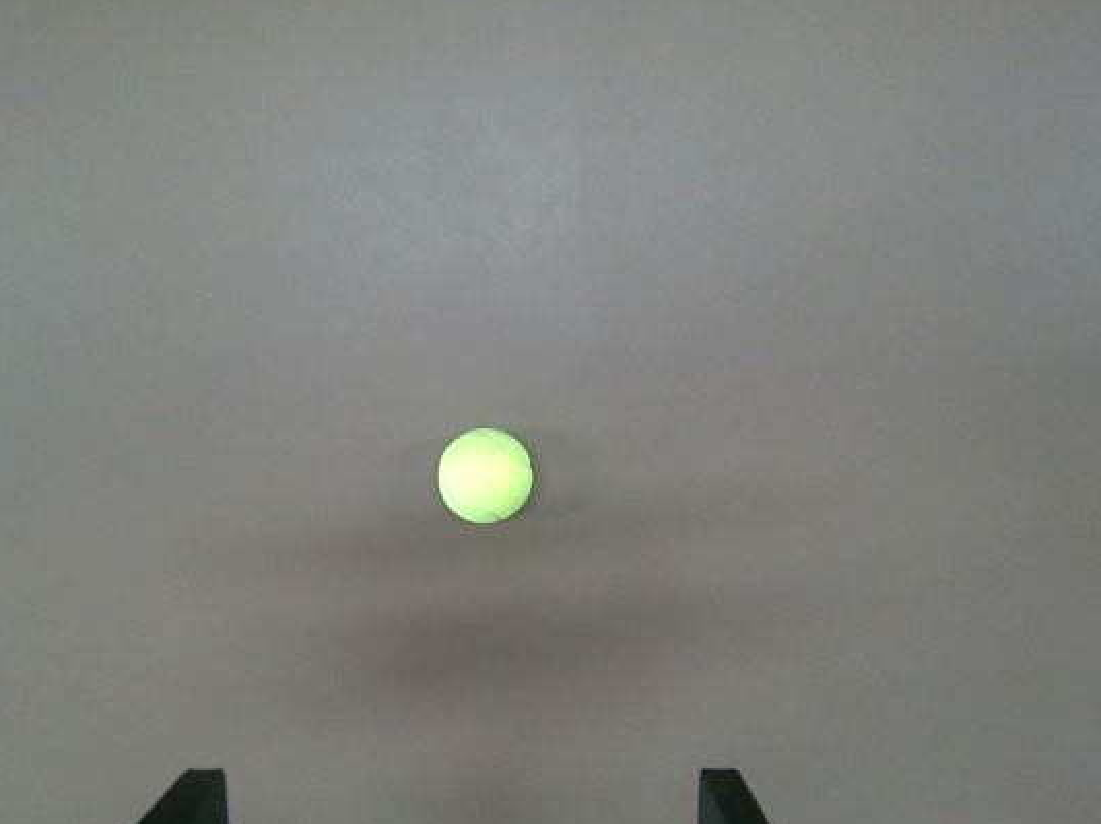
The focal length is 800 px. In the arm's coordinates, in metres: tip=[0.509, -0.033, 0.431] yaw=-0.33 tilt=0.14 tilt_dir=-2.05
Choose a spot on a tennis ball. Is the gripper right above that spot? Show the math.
Tennis ball: pixel (483, 476)
Spot straight below the gripper: (511, 442)
Error right in the image ~ -0.019 m
Error up in the image ~ -0.018 m
Image right, in the arm's axes = (cos(yaw), sin(yaw)) = (cos(-0.33), sin(-0.33)) = (0.946, -0.324)
Image up, in the arm's axes = (-sin(yaw), cos(yaw)) = (0.324, 0.946)
Move = error right * image right + error up * image up = -0.019 * (0.946, -0.324) + (-0.018) * (0.324, 0.946) = (-0.024, -0.011) m
Goal = tip + move = (0.509, -0.033) + (-0.024, -0.011) = (0.485, -0.044) m
Length of the move = sqrt((-0.024)**2 + (-0.011)**2) = 0.026 m
Lined up (within 0.02 m)? 0.026 >= 0.02, so no
